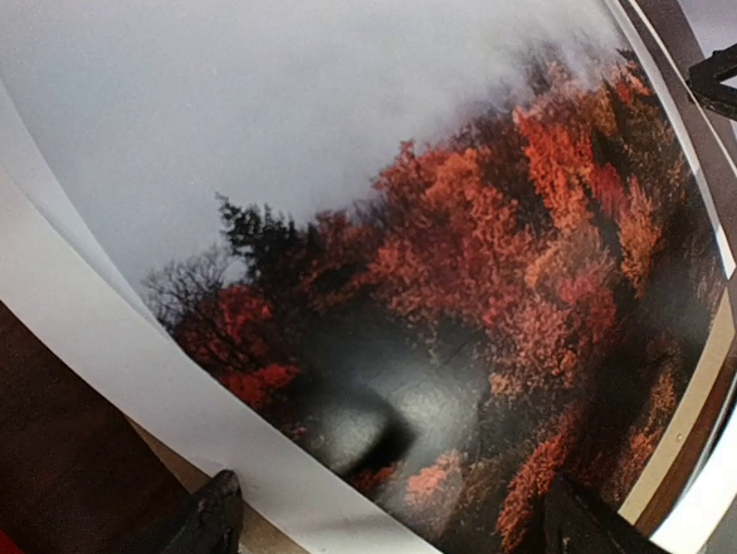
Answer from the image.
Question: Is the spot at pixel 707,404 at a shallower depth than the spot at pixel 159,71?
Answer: nope

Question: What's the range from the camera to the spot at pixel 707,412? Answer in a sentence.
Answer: Measured from the camera, the spot at pixel 707,412 is 21.4 cm away.

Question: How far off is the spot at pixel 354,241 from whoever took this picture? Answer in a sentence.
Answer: The distance between the lens and the spot at pixel 354,241 is 11.5 cm.

